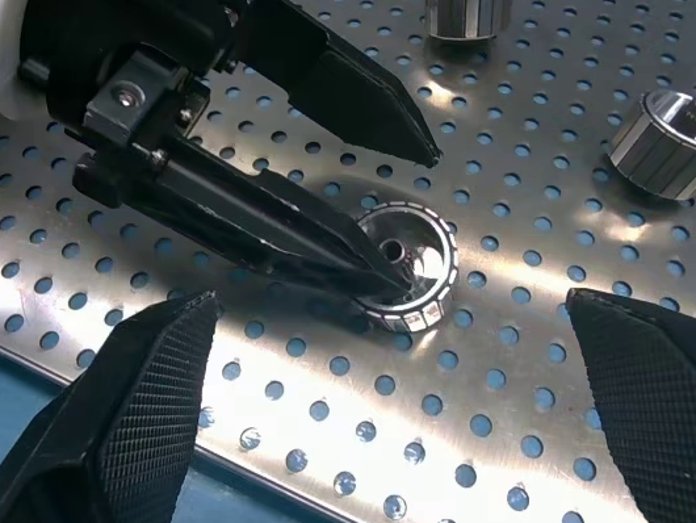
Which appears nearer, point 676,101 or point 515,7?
point 676,101

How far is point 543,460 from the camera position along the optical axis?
0.522 feet

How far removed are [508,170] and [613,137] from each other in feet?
0.167

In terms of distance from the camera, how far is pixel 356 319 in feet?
0.580

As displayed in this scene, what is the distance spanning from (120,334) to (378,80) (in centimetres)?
12.1

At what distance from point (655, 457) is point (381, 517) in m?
0.093

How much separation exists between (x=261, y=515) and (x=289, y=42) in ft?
0.474

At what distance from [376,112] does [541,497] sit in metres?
0.130

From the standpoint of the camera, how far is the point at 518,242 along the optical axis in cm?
19.2

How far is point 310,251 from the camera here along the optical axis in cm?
12.7

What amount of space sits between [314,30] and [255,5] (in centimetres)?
1.9

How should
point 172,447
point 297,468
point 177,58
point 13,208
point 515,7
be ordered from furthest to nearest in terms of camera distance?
1. point 515,7
2. point 13,208
3. point 297,468
4. point 177,58
5. point 172,447

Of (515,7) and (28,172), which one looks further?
(515,7)

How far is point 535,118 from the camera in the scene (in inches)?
8.70

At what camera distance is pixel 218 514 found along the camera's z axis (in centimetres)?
15.7

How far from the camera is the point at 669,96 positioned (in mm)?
196

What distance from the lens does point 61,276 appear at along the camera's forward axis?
7.06 inches

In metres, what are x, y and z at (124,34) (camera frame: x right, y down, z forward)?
(-0.050, -0.050, 0.112)

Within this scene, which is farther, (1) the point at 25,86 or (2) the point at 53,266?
(2) the point at 53,266

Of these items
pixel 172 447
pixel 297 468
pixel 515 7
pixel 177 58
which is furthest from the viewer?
pixel 515 7

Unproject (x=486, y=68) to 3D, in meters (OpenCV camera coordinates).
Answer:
(0.063, -0.088, 0.235)

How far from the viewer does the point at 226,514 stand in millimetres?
156

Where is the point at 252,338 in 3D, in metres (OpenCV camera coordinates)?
(-0.032, 0.025, 0.172)
